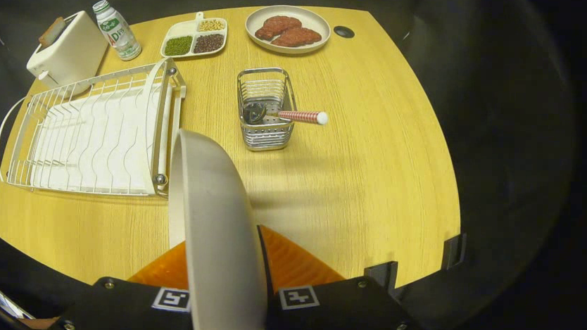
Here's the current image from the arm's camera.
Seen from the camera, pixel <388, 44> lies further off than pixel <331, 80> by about 7.1 cm.
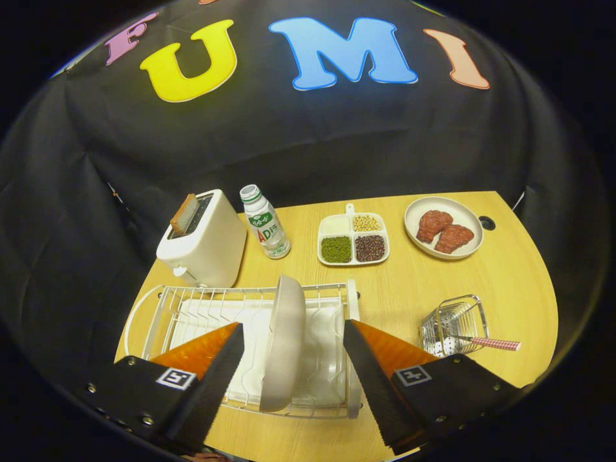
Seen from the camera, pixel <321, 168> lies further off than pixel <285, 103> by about 14.5 cm.
